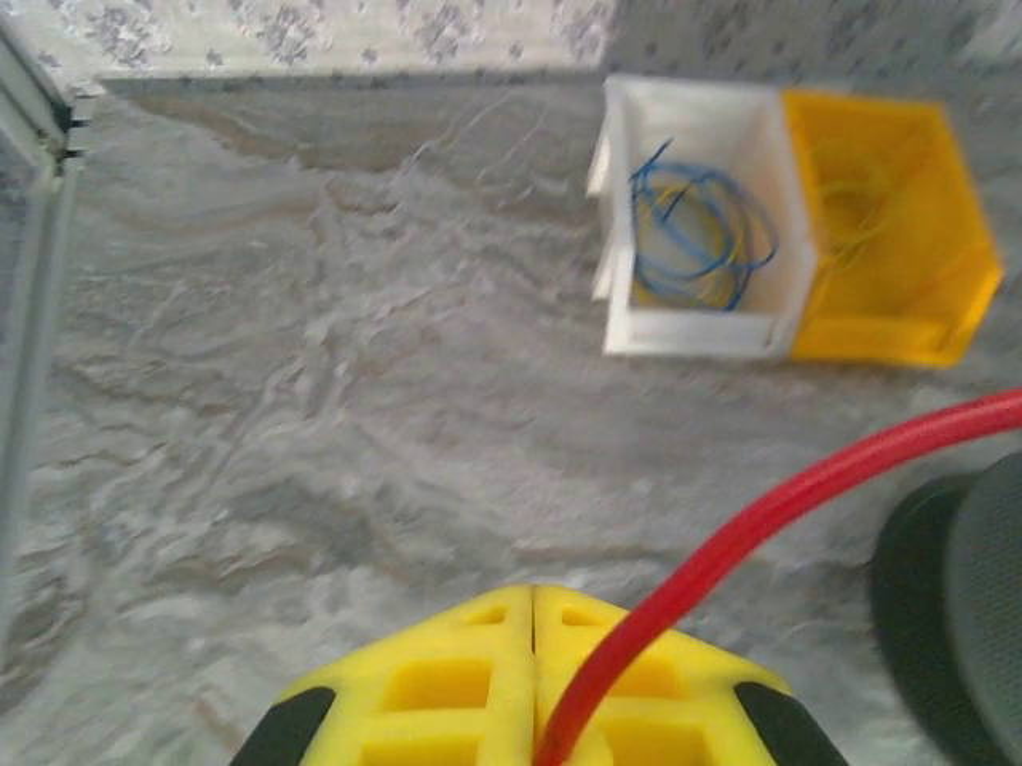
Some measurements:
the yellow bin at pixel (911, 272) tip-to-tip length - 7.3 inches
